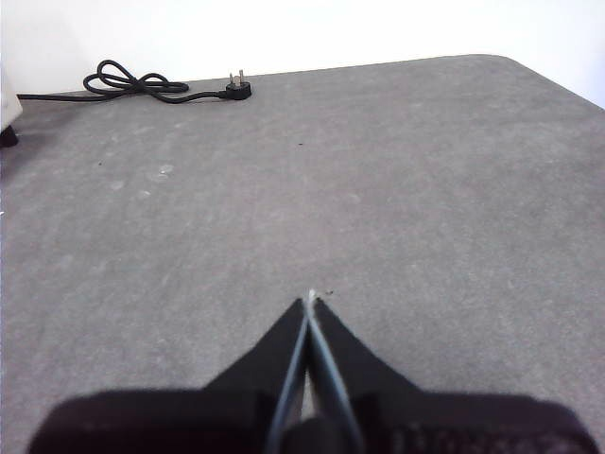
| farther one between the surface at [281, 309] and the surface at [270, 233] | surface at [270, 233] |
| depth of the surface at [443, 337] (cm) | 25.9 |
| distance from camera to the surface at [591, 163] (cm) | 41.6 |
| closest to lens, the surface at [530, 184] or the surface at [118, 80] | surface at [530, 184] |
